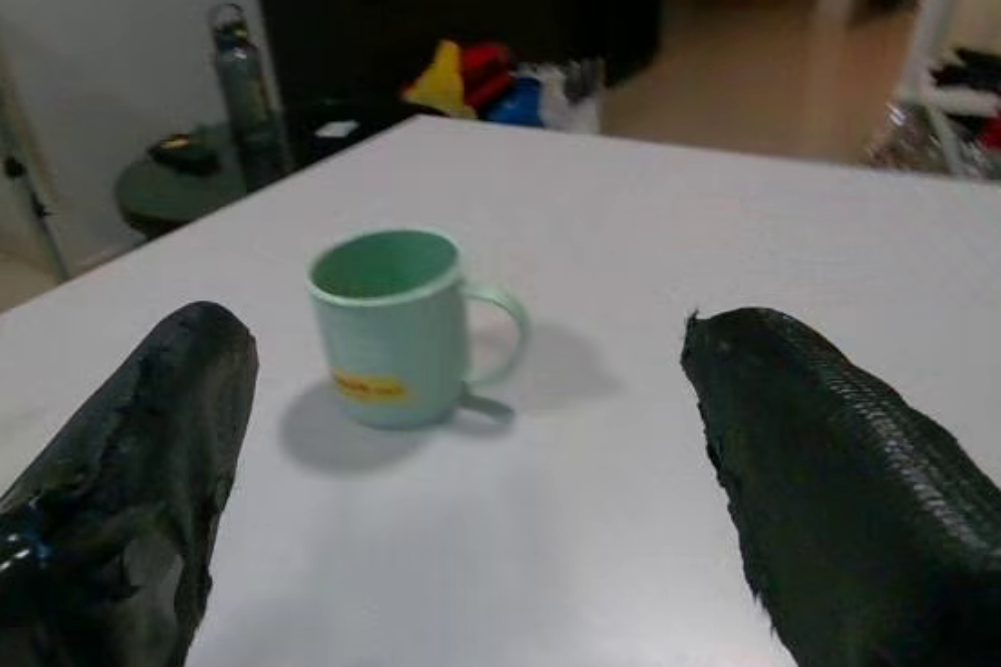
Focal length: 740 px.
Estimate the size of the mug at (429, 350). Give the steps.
Physical size ≈ 9.2 cm
Edge pixels: (400, 231), (446, 415)
Size in pixels = √((446 - 400)² + (415 - 231)²) = 190 px
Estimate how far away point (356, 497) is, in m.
0.32
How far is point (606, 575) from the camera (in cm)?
27.2
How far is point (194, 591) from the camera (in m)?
0.08
